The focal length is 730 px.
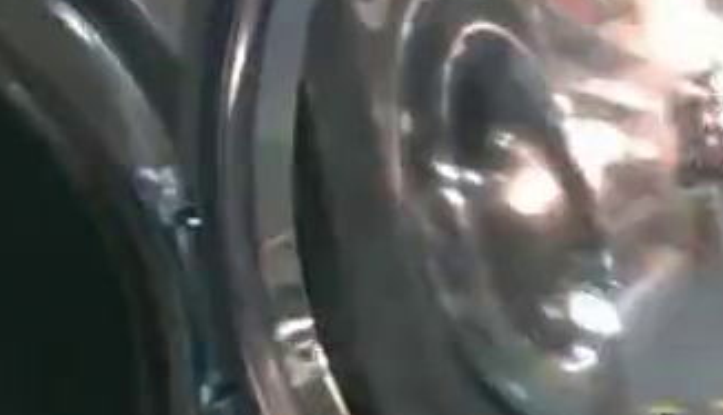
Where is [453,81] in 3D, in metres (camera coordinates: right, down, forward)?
(0.105, -0.141, 0.825)

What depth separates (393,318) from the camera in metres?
0.72

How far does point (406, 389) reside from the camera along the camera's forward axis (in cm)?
71.3

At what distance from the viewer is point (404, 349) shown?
2.378ft

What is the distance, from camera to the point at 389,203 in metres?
0.73

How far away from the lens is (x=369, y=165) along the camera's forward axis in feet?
2.33

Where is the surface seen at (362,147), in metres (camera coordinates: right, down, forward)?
(0.003, -0.056, 0.707)

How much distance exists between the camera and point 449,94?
823 mm

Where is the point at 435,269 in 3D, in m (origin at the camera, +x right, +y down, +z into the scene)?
(0.080, 0.066, 0.771)

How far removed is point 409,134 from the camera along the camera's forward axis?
758 mm

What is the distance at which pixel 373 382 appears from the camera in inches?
27.42

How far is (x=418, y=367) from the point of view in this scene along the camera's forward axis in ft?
2.40
